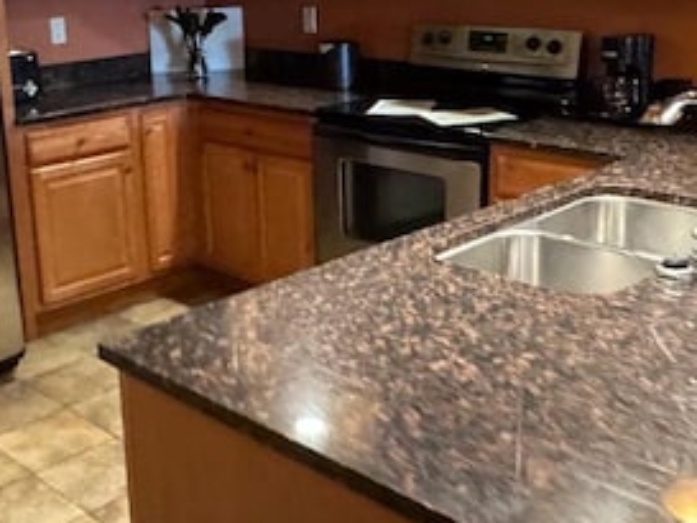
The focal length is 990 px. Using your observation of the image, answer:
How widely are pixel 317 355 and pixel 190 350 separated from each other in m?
0.20

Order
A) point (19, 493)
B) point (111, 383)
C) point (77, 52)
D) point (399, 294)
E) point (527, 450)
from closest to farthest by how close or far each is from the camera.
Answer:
point (527, 450) → point (399, 294) → point (19, 493) → point (111, 383) → point (77, 52)

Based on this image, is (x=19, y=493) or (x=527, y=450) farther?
(x=19, y=493)

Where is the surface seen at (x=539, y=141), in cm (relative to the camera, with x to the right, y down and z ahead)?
(58, -37, 305)

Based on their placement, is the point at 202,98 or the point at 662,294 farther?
the point at 202,98

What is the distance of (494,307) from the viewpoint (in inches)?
69.1

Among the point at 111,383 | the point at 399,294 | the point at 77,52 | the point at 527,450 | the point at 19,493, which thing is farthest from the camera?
the point at 77,52

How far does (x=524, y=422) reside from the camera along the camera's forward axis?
53.5 inches

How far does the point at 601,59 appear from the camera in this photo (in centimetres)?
346

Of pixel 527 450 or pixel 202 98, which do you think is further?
pixel 202 98

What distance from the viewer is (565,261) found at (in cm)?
229

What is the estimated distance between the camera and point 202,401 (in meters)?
1.42

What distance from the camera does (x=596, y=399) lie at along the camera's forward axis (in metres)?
1.42

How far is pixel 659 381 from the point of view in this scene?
1.48 metres

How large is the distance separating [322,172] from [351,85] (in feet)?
1.93

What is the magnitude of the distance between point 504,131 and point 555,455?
80.2 inches

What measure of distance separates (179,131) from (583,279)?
7.53ft

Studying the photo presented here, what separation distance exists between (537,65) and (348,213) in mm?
871

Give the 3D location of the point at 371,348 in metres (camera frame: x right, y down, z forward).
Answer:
(0.03, 0.13, 1.59)

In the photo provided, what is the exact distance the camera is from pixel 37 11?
409 cm

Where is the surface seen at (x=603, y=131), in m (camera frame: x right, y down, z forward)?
(0.81, -0.42, 3.18)

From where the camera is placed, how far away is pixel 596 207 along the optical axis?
240cm

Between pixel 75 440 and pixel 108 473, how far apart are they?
0.26 m
